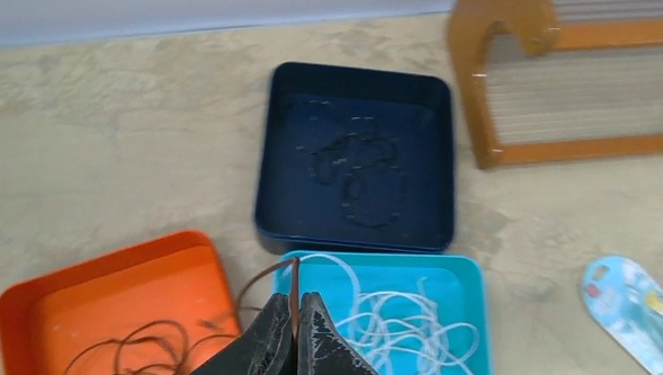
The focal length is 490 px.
point <23, 151> or point <184, 29> nearer camera - Point <23, 151>.
point <63, 26> observed depth - 0.540 m.
point <491, 216> camera distance - 0.507 m.
point <166, 59> observed depth - 0.547 m.
direct distance point <23, 151>–point <21, 51> - 0.124 m.
